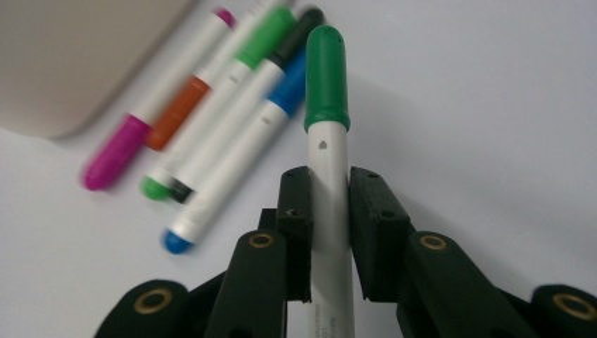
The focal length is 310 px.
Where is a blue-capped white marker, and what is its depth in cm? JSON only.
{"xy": [276, 109], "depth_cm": 16.2}
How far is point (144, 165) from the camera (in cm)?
18.0
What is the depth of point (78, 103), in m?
0.180
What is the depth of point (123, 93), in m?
0.203
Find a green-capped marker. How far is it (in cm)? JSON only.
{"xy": [325, 59], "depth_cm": 11.8}
